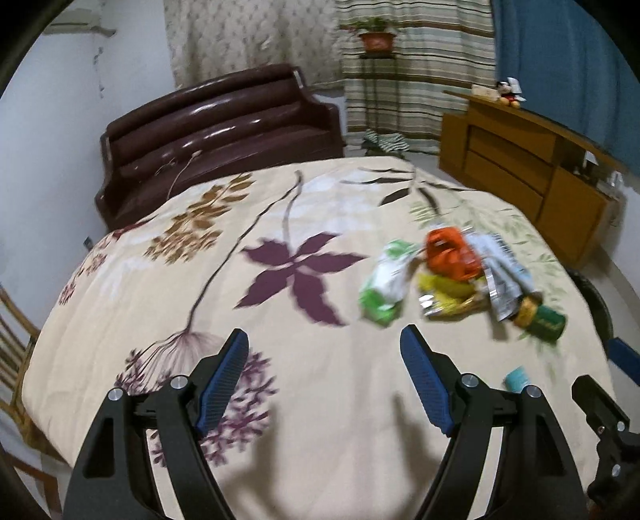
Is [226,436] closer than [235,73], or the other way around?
[226,436]

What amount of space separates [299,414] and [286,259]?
153 mm

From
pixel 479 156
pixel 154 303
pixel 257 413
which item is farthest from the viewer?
pixel 479 156

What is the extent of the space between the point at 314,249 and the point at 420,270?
0.110m

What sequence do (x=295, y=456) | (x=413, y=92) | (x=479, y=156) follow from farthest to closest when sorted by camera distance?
(x=413, y=92)
(x=479, y=156)
(x=295, y=456)

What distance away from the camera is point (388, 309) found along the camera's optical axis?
0.183 meters

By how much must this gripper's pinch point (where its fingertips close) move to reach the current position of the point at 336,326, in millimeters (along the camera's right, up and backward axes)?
(10, -10, -59)

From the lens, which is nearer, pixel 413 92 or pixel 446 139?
pixel 446 139

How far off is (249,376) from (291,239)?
0.158 m

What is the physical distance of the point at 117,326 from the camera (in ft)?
0.659

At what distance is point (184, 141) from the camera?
1554 millimetres

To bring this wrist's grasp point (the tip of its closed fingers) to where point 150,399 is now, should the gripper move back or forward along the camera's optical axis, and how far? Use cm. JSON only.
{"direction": "back", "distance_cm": 6.8}

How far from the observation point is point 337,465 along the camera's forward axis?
11.4 cm

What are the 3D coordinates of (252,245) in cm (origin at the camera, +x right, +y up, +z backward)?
(-8.3, 2.7, -27.5)

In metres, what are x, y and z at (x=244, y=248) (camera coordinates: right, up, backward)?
(-0.091, 0.024, -0.273)

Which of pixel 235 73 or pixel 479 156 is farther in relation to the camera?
pixel 235 73

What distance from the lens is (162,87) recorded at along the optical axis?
1462 mm

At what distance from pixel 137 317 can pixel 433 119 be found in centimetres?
235.6

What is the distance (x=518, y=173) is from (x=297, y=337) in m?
1.492

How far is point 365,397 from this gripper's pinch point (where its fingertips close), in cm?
6.0

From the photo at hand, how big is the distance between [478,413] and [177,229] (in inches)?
15.79

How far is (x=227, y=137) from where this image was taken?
166.3 cm

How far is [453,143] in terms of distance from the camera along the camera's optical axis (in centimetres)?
144.0

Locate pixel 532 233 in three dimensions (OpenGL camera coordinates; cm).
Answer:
(27.7, 4.7, -23.6)

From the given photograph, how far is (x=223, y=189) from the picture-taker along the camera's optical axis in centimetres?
45.3

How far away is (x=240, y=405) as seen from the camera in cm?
14.8

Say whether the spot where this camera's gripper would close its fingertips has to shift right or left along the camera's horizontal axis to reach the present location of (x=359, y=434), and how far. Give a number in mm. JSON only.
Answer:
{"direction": "right", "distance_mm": 23}
